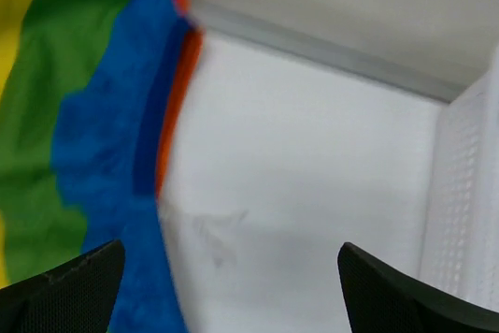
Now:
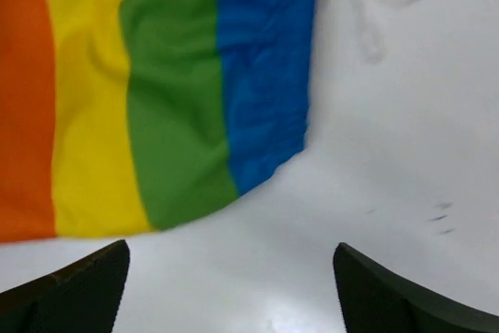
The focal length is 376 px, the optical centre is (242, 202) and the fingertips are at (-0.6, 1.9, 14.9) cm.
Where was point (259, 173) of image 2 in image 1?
out of view
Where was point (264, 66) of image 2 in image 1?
[143, 322]
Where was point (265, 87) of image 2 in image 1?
out of view
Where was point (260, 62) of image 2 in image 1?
[139, 319]
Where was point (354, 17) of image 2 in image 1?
[202, 241]
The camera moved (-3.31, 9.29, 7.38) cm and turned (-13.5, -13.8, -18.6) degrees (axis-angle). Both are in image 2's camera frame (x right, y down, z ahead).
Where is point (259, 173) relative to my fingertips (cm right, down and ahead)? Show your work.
Same point in image 1: out of view, so can't triangulate
Estimated depth ≈ 29.3 cm
Right of the camera = (x − centre x) × depth / focal length = (259 − 242) × 29.3 / 376 = 1.3 cm
Down from the camera = (y − centre y) × depth / focal length = (173 − 202) × 29.3 / 376 = -2.3 cm
Offset = (right, down, depth) − fingertips = (1.3, -2.3, 29.3) − (-0.6, 1.9, 14.9) = (1.9, -4.2, 14.4) cm
If I closed now, would that point be between the fingertips? no
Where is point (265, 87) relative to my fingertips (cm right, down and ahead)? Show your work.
Same point in image 1: out of view, so can't triangulate
Estimated depth ≈ 28.0 cm
Right of the camera = (x − centre x) × depth / focal length = (265 − 242) × 28.0 / 376 = 1.7 cm
Down from the camera = (y − centre y) × depth / focal length = (87 − 202) × 28.0 / 376 = -8.6 cm
Offset = (right, down, depth) − fingertips = (1.7, -8.6, 28.0) − (-0.6, 1.9, 14.9) = (2.3, -10.5, 13.1) cm
If I closed now, would that point be between the fingertips? no
